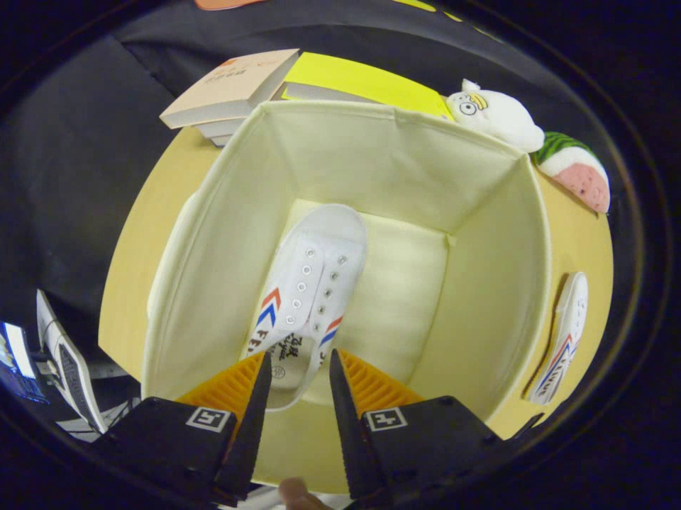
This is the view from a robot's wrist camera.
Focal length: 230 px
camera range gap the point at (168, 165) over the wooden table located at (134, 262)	0.050 metres.
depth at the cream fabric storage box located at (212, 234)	0.115 metres.
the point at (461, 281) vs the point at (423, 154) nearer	The point at (423, 154).
